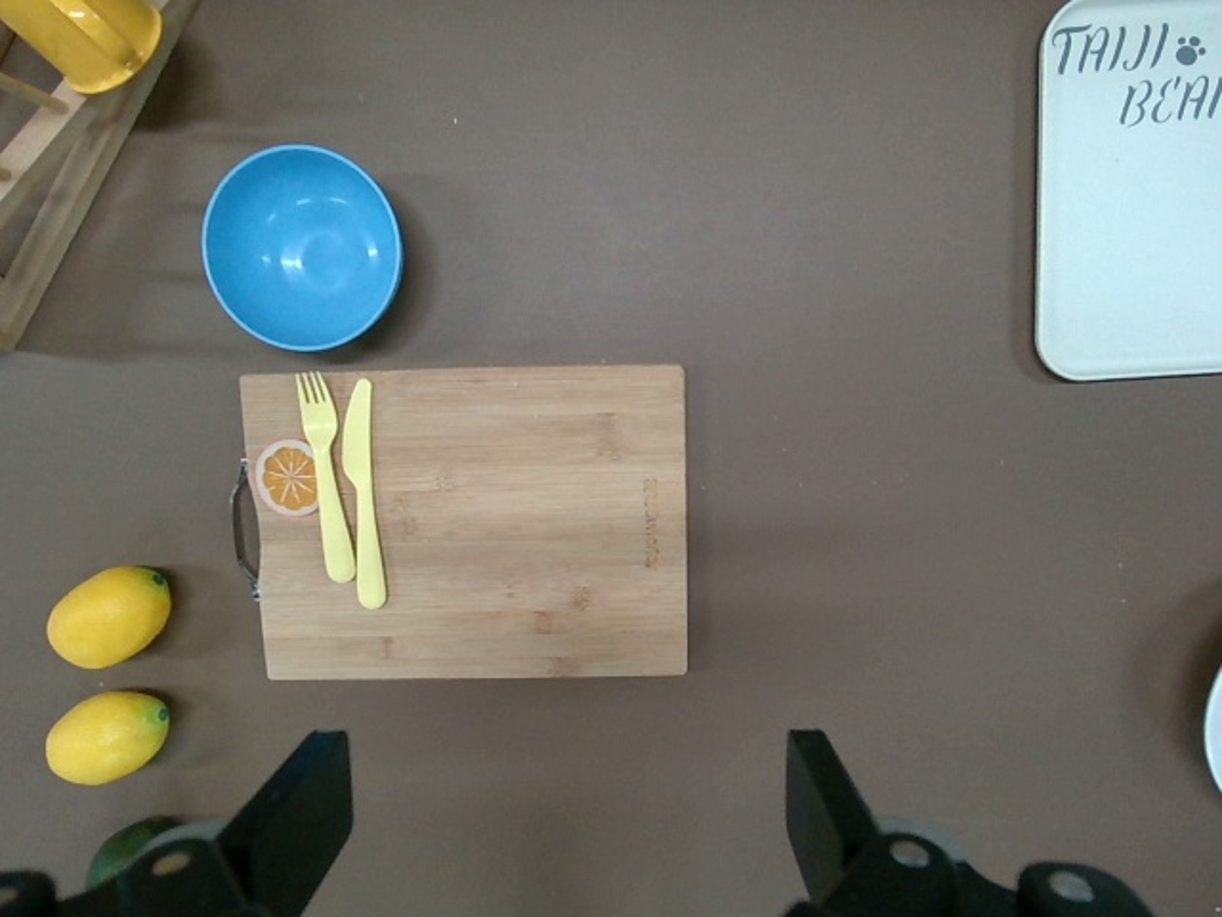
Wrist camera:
What's the minimum gripper opening that fits around the orange at (287, 486)? Answer: From the image, the width of the orange at (287, 486) is estimated at 46 millimetres.
